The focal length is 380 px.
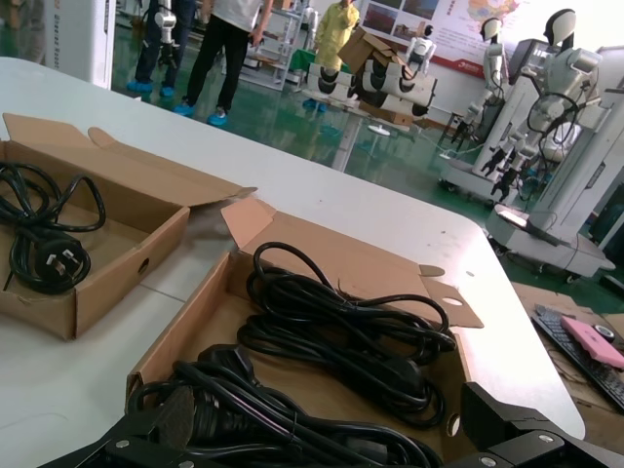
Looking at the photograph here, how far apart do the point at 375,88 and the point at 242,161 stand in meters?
1.115

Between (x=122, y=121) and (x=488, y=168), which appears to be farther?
(x=488, y=168)

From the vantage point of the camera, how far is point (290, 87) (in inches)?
178.81

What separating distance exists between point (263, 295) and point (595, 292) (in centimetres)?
246.1

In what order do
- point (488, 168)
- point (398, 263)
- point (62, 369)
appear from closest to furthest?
point (62, 369), point (398, 263), point (488, 168)

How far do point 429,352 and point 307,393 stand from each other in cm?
11.2

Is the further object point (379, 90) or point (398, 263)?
point (379, 90)

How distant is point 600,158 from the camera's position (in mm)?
1826

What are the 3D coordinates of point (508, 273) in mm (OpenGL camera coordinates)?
(1020, -197, -1990)

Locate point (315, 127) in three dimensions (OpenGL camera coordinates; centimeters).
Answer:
(1.6, 101.8, -357.9)

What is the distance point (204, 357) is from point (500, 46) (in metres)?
2.905

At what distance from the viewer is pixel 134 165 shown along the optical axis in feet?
1.855

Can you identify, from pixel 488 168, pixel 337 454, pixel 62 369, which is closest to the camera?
pixel 337 454

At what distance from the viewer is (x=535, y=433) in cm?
10.2

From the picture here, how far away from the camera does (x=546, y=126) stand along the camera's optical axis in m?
1.867

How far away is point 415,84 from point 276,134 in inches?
63.71

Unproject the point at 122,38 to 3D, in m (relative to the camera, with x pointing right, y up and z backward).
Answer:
(-1.976, 2.041, -3.903)

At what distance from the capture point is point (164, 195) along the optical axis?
0.447 m

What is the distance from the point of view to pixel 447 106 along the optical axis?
468.2cm

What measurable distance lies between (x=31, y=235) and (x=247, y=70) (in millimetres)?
4659

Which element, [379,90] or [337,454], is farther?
[379,90]

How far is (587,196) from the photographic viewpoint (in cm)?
189.6

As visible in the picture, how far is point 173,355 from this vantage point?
28.6 centimetres
